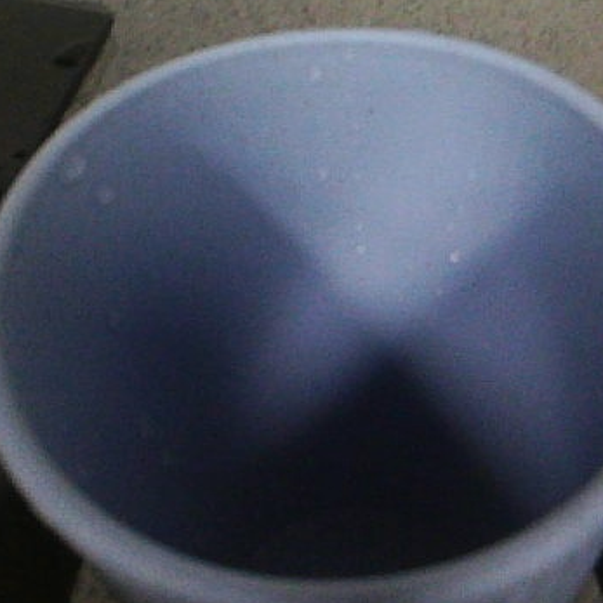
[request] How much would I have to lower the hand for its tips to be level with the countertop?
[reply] 8.5 centimeters
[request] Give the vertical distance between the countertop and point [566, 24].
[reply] 0.0 centimeters
